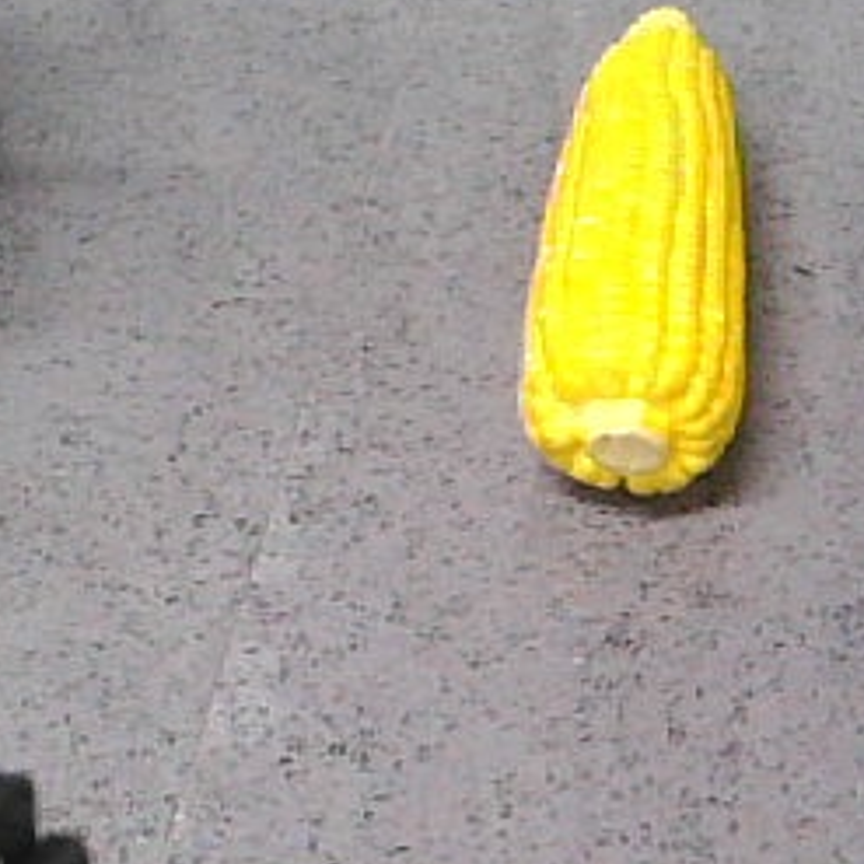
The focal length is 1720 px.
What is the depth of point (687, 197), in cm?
41.8
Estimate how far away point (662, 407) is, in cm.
37.7
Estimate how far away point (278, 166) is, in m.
0.509
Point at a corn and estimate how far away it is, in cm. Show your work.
Position in the image: (631, 393)
Edges: (540, 250), (743, 250)
Apparent span = 743 - 540 = 203 px
Physical span: about 4.8 cm
Distance = focal length * physical span / apparent span = 1720 * 4.8 / 203 = 40.7 cm
